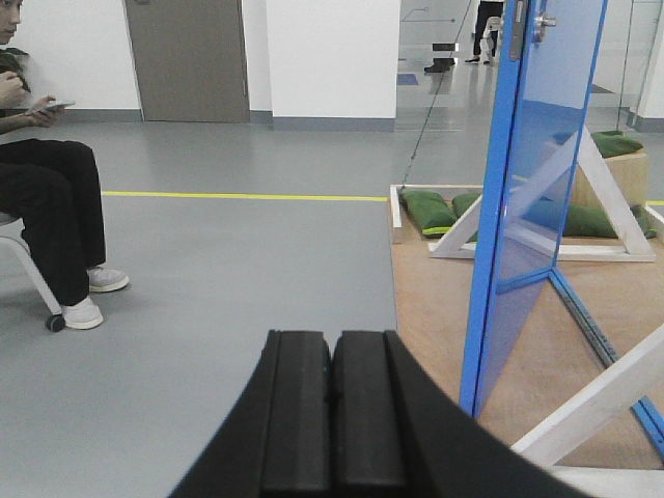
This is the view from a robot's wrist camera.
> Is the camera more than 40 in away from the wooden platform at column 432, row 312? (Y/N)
Y
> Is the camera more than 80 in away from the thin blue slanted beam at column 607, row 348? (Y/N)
N
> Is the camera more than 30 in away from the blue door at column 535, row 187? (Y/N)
Y
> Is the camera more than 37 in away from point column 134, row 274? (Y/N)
Y
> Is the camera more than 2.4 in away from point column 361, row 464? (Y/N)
Y
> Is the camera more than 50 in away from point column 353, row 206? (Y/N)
Y
